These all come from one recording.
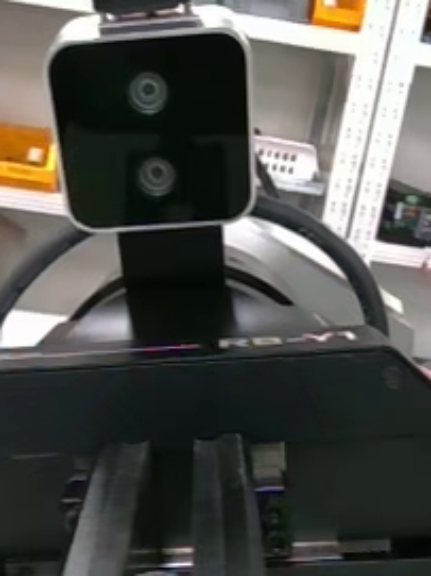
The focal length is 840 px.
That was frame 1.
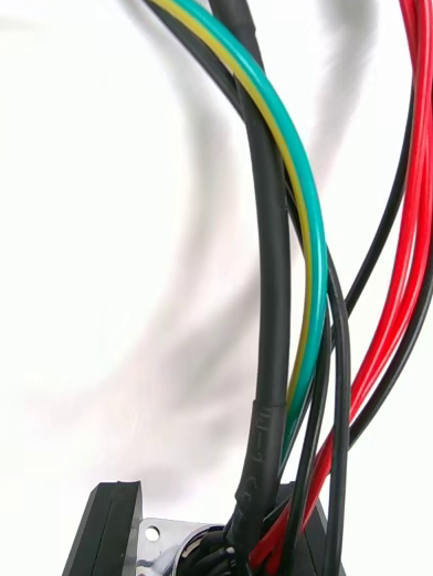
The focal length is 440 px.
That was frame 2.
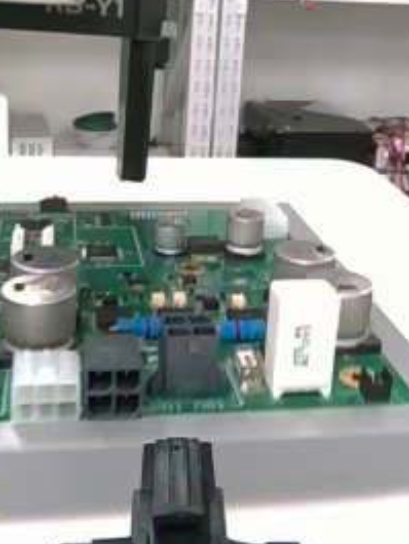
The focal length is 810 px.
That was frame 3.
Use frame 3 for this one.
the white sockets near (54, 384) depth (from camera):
7.0 inches.
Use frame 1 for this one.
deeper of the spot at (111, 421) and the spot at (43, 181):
The spot at (43, 181).
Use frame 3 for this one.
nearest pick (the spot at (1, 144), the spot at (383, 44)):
The spot at (1, 144).
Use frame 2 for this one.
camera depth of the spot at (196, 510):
5.4 inches.
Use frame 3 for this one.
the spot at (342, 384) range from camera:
7.8 inches.
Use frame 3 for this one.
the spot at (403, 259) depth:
27.3 inches.
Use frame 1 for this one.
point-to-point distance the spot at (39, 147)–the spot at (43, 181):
8.4 inches.
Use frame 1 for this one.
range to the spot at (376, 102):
98.3 inches.
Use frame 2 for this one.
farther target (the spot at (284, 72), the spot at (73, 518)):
The spot at (73, 518).
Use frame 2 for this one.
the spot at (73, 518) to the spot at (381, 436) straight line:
3.9 inches.
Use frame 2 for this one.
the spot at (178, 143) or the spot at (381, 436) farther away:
The spot at (381, 436).
